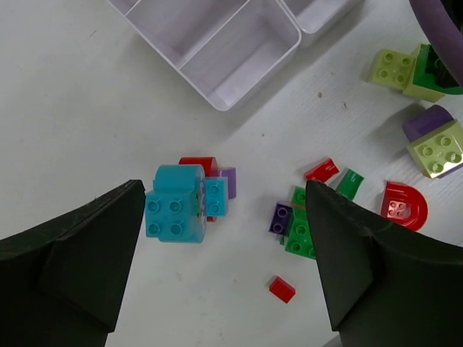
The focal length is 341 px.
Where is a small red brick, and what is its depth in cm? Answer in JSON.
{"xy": [282, 289], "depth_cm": 36.2}
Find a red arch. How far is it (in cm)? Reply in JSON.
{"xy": [404, 206], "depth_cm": 33.3}
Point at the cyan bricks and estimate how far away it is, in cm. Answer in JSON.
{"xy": [176, 206], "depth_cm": 23.6}
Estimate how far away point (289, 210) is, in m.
0.33
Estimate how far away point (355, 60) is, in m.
0.34
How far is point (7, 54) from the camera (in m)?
0.39
